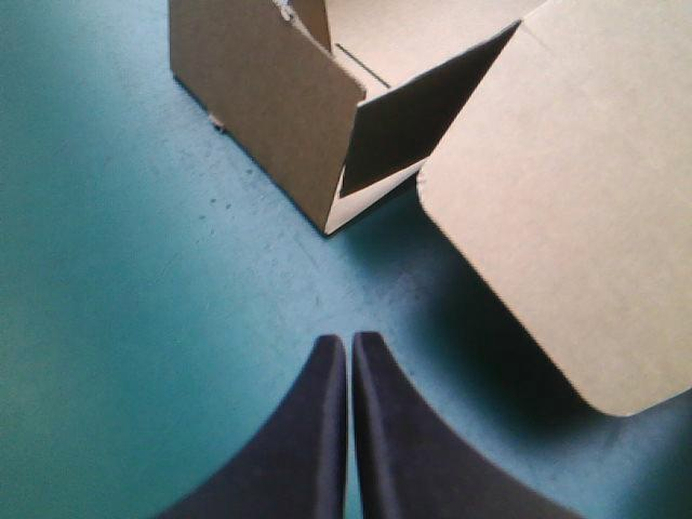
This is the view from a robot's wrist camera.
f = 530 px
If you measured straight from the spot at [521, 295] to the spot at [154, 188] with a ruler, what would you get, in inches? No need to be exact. about 9 in
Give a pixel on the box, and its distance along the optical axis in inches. [416, 124], 11 in
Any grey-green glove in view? no
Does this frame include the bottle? no
